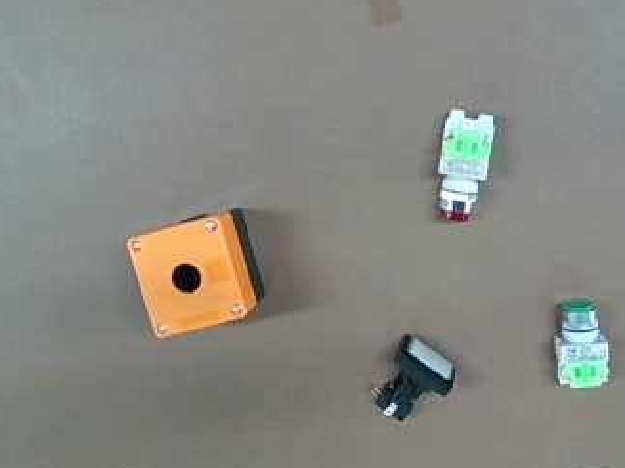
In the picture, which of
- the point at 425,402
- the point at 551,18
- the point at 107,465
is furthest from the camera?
the point at 107,465

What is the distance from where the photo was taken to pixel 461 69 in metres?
0.558

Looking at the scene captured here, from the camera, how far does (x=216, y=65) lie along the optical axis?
58.9cm

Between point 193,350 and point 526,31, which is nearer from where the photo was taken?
point 526,31

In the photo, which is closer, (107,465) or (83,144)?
(83,144)

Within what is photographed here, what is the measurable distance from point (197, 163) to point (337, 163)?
0.112 m

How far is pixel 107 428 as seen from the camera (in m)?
0.652

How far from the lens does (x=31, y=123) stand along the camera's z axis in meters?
0.622

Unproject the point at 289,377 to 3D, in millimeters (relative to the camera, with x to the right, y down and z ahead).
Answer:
(-17, 117, 619)

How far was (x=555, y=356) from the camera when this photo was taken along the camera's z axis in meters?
0.579

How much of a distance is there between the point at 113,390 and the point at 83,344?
0.150 ft

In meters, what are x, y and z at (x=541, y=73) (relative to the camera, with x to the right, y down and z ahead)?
(0.176, -0.123, 0.548)

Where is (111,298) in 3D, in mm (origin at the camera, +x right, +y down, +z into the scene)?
(-162, 53, 633)

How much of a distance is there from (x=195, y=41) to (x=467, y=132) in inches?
8.80

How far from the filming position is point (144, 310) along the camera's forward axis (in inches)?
24.81

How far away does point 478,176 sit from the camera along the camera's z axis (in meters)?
0.542

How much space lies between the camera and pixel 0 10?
0.612 meters

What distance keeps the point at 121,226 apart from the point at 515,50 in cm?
34.3

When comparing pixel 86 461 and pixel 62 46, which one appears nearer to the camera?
pixel 62 46

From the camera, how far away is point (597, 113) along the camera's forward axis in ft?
1.789

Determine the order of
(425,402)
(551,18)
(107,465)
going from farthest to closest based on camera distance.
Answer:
(107,465) > (425,402) > (551,18)

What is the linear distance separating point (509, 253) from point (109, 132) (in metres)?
0.332

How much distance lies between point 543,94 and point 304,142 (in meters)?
0.189
